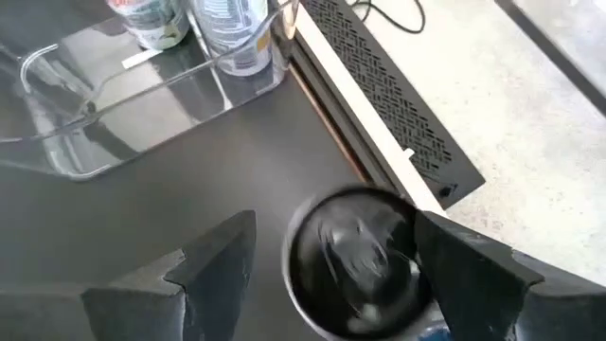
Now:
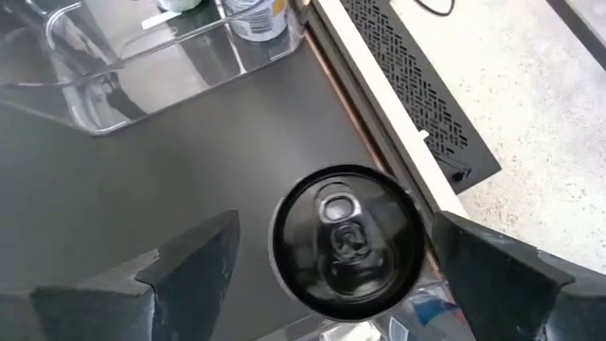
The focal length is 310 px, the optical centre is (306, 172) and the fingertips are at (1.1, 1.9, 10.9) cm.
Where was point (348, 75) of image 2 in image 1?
[333, 102]
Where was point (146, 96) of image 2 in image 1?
[135, 135]
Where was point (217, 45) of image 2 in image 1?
[202, 82]
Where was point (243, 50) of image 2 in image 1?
[228, 85]
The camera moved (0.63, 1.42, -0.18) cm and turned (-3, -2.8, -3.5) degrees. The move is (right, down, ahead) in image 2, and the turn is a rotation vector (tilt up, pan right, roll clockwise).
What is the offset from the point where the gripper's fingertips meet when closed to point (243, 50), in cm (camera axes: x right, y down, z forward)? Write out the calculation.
In image 1: (228, 85)
Lens distortion: small
With the camera's turn undone = (228, 85) rotated by (3, 2.8, 3.5) degrees = (249, 64)
Parallax in y = 64 - 50 = 14 px
Pixels from centre = 64 - 172 = -108 px
Depth = (focal length × move down - pixels from centre × move ahead) / parallax = (310 × 1.42 - (-108) × (-0.18)) / 14 = (440.2 - 19.44) / 14 = 420.76 / 14 = 30.1 cm
Right of the camera = (x - centre x) × depth / focal length = (243 - 306) × 30.1 / 310 = -6.1 cm
Down from the camera = (y - centre y) × depth / focal length = (50 - 172) × 30.1 / 310 = -11.8 cm
Offset = (right, down, depth) - fingertips = (-6.1, -11.8, 30.1) - (1.1, 1.9, 10.9) = (-7.2, -13.7, 19.2) cm
Between the fingers? no
